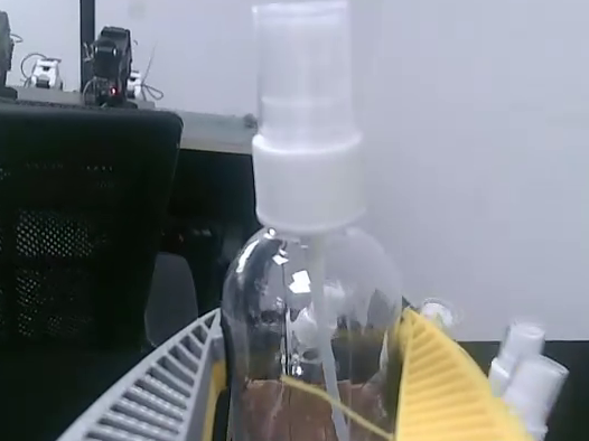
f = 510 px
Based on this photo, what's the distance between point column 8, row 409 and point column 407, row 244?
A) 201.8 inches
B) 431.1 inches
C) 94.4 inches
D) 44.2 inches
D
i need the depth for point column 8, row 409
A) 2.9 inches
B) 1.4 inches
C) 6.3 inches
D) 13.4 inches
D
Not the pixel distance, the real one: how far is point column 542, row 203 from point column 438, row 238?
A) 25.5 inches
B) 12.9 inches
B
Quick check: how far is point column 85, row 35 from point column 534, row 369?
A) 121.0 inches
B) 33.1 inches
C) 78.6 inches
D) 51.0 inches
C
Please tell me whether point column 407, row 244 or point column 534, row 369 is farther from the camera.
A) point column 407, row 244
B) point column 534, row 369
A
